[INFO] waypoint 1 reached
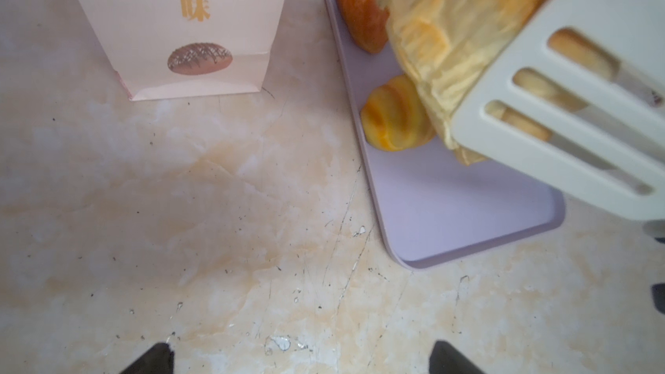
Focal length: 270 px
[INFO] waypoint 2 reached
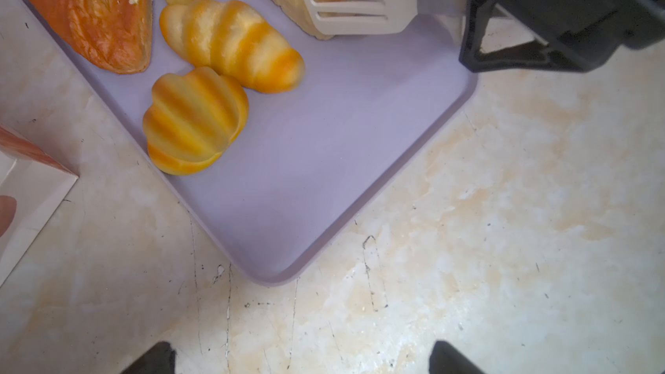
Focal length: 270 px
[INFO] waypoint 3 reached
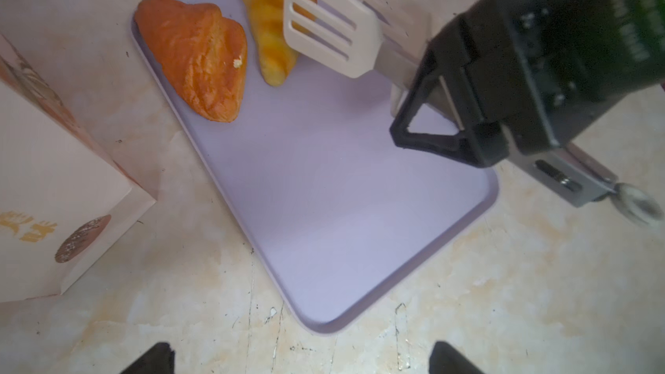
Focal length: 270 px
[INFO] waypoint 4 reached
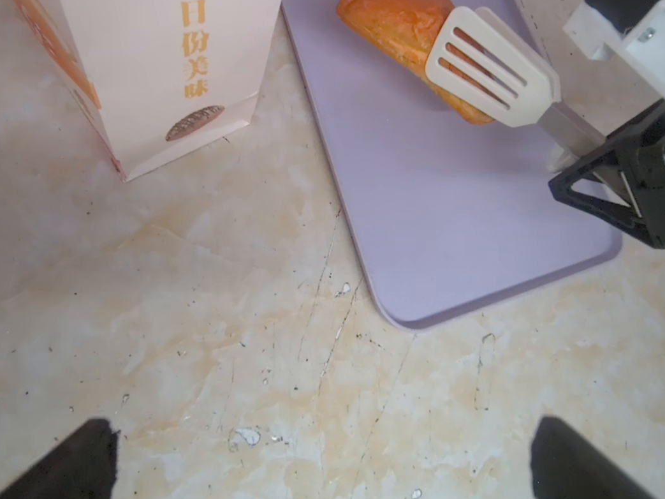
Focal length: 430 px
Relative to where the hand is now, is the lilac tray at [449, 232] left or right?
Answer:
right
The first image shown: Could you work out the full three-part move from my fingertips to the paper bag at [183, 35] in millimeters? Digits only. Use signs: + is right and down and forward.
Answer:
-68, -103, 124
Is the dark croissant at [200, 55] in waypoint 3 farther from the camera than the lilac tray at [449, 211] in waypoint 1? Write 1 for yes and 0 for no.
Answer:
0
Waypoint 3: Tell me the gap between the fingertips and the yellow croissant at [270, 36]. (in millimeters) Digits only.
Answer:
280
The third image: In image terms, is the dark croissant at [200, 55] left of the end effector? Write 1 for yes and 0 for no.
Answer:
1
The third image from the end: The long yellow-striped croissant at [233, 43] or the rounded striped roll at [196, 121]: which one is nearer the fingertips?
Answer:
rounded striped roll
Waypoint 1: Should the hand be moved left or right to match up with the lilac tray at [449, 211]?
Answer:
right
